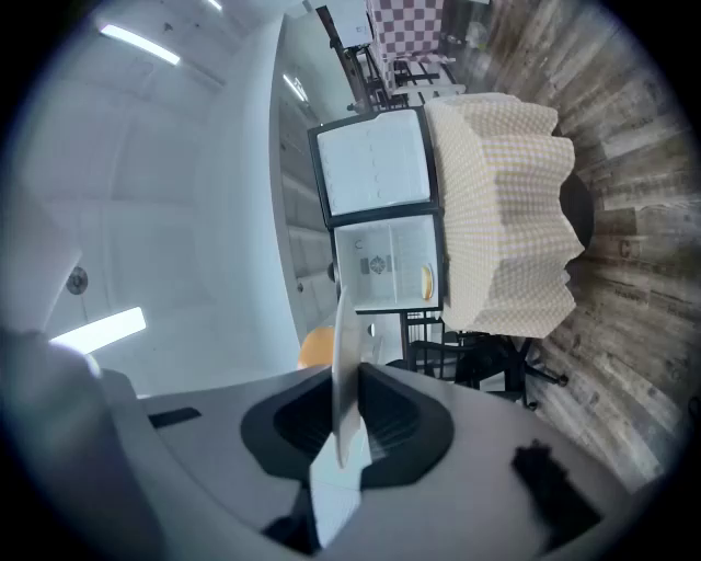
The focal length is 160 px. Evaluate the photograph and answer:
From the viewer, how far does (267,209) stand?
165.5 cm

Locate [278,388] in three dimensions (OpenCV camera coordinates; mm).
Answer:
(-33, 50, 64)

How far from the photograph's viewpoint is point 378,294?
0.902 metres

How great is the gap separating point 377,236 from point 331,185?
0.369 meters

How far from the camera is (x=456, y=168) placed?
380mm

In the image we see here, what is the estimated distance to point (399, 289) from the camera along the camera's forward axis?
0.873m

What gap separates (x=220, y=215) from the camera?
1.848 metres

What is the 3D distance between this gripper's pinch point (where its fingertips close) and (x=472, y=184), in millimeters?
481

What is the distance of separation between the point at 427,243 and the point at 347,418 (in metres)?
0.754

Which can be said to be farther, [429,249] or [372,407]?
[429,249]

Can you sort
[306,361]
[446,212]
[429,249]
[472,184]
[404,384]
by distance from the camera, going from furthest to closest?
[429,249] → [446,212] → [472,184] → [306,361] → [404,384]

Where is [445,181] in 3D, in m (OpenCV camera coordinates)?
(0.327, -0.339, 0.480)

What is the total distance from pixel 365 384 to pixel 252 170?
2.408 meters

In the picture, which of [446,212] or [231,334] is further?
[231,334]

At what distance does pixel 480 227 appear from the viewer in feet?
1.139

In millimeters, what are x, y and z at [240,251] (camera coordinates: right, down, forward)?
(-1388, -347, 1840)

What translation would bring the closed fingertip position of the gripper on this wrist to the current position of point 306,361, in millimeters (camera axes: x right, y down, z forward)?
(-35, 24, 36)

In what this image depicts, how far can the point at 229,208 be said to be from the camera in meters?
1.798

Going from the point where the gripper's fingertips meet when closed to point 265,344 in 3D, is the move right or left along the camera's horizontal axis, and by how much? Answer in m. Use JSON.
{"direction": "left", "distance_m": 1.118}

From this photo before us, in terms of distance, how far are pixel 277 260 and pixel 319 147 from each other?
1.384 meters

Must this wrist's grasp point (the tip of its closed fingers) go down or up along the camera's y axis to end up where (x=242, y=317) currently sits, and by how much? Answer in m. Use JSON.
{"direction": "down", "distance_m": 0.462}

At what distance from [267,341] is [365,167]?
2172mm

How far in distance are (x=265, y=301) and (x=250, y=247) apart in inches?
27.01

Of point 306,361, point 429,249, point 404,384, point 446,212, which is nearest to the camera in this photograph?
point 404,384

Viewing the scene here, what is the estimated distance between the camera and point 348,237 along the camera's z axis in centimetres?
83.3

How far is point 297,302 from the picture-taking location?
1.906 metres

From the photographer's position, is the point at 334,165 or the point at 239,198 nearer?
the point at 334,165
